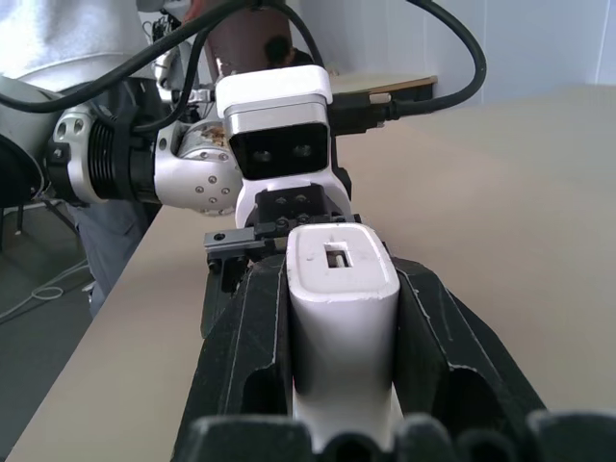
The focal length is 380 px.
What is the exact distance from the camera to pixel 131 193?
261 mm

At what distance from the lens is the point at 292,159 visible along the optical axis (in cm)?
17.6

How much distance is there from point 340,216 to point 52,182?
0.199 meters

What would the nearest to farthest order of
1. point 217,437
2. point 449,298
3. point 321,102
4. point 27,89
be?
point 217,437
point 449,298
point 321,102
point 27,89

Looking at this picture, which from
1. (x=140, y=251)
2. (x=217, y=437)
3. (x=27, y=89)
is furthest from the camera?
(x=140, y=251)

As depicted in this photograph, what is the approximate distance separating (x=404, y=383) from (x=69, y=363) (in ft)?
0.775

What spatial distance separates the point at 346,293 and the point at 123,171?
22.3cm

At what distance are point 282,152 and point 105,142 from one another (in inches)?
5.61

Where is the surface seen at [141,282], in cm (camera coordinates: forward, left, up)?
(31.3, 13.3, -4.3)

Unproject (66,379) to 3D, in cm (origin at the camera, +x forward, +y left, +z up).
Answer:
(22.1, 13.8, -8.7)

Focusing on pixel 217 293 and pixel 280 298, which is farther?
pixel 217 293

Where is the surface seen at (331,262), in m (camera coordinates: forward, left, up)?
(0.085, -0.006, -0.007)

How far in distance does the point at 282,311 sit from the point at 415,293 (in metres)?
0.025

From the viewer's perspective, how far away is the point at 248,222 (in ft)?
0.649

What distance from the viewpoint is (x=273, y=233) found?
17.6cm

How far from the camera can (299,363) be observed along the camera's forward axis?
3.04 inches

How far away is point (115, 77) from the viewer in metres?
0.184

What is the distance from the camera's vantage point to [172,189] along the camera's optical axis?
0.841ft

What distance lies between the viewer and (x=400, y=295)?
0.245 ft

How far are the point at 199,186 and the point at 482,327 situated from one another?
221 mm

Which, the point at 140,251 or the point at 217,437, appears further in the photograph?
the point at 140,251

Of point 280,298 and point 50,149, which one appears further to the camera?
point 50,149

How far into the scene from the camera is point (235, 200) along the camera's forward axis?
26.1cm
